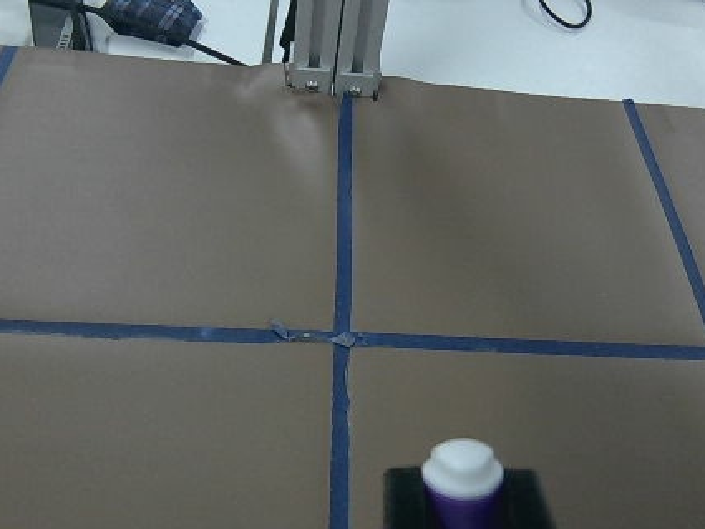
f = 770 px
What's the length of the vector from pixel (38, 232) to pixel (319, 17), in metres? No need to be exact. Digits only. 0.23
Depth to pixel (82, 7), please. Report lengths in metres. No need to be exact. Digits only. 0.68
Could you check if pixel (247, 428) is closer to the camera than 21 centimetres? No.
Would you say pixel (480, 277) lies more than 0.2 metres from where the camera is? Yes.
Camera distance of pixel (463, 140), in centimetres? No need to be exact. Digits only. 57
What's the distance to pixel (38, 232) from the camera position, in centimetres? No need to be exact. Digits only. 48
